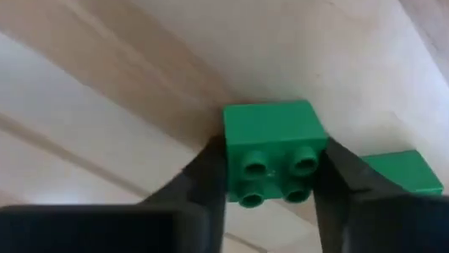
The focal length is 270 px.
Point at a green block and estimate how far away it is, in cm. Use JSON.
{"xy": [276, 135], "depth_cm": 8.3}
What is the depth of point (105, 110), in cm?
9.7
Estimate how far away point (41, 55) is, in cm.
8.4
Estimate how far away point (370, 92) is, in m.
0.094
